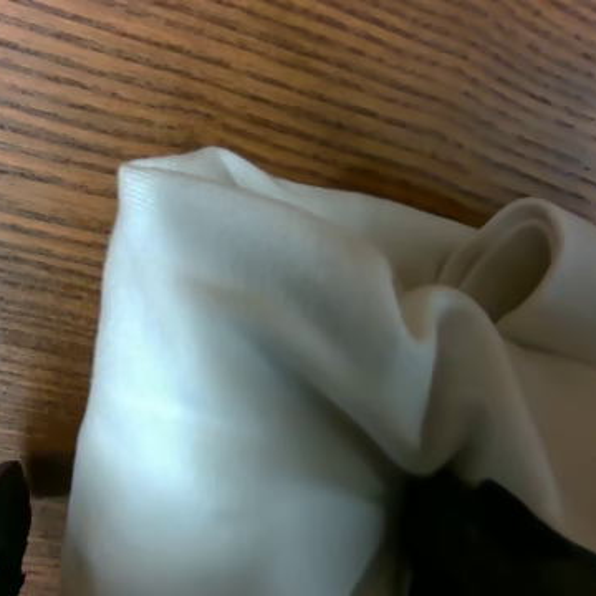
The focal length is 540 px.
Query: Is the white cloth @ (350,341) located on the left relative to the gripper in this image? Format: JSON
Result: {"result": false}
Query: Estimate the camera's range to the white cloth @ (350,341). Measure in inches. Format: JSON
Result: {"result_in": 3.0}
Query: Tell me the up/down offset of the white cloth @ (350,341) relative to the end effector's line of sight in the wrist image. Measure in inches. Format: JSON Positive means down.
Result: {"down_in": -1.3}
